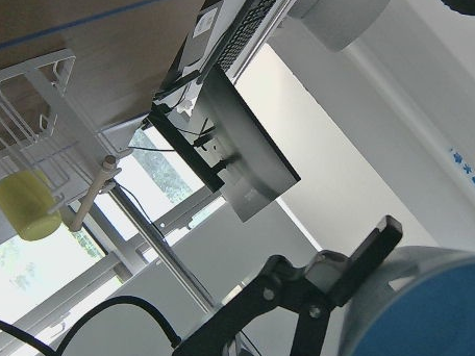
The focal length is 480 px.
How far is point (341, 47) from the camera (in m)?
2.29
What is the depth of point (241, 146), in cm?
114.6
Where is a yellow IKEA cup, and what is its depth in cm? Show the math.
Pixel: (23, 197)
Opposite edges: (13, 174), (40, 238)
Size in the image = √((40 - 13)² + (238 - 174)²) = 69 px
Actual size ≈ 9.8 cm
Distance from the camera = focal length · actual size / size in the image = 480 · 9.8 / 69 = 68.2 cm
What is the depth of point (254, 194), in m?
1.25
